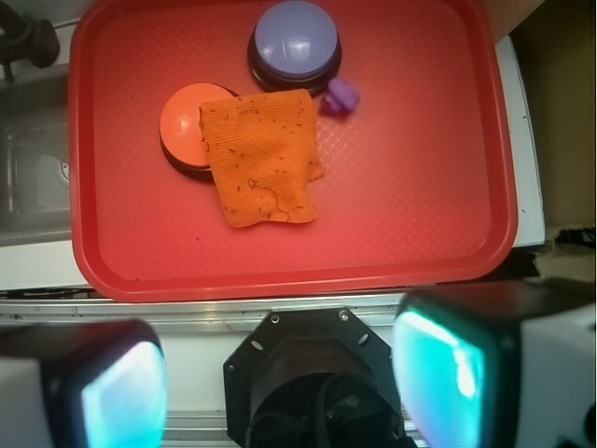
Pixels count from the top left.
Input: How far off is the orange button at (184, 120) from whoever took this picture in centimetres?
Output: 25.1
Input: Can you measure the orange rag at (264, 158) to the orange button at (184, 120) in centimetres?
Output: 7.5
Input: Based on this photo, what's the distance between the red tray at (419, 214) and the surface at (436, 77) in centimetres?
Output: 14.0
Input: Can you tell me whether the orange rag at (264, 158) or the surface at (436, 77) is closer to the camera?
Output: orange rag at (264, 158)
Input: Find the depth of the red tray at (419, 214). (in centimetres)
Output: 28.8
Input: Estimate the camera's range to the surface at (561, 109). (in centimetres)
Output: 28.4
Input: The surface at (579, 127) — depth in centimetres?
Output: 26.6
